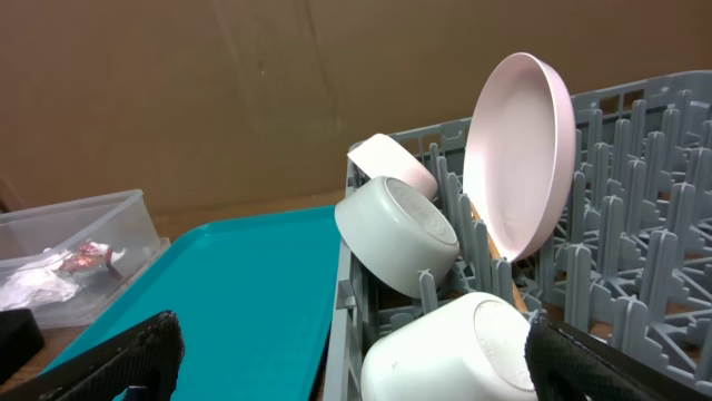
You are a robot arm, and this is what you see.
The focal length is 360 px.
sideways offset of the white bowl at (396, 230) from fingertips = 3.2 centimeters to the right
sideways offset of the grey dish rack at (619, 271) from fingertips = 23.1 centimeters to the right
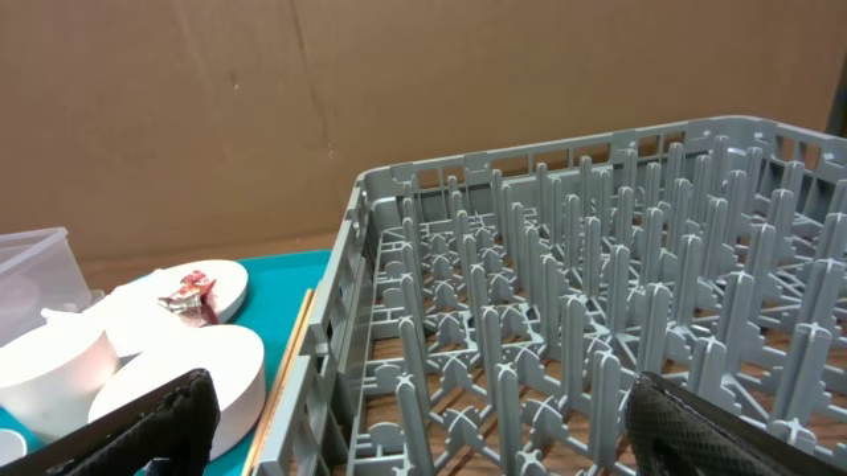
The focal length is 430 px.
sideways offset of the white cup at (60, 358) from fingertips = 26.4 centimeters to the left
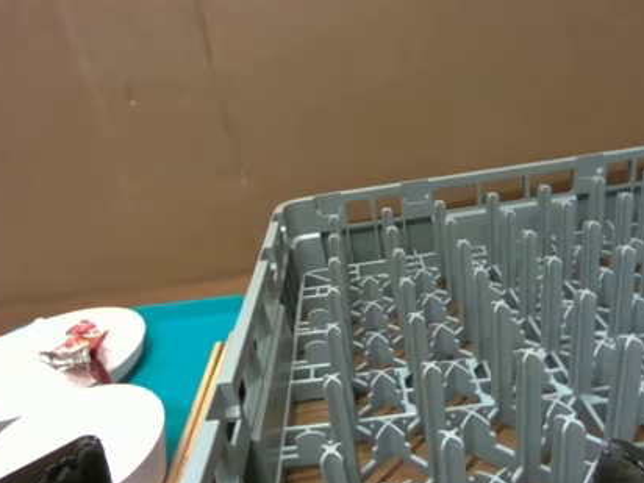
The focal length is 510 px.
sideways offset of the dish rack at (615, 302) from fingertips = 20.2 centimeters to the right
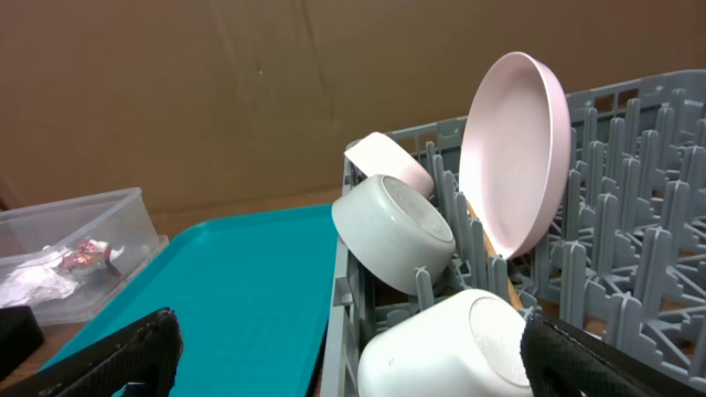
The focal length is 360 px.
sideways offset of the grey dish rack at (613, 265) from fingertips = 23.2 centimeters to the right
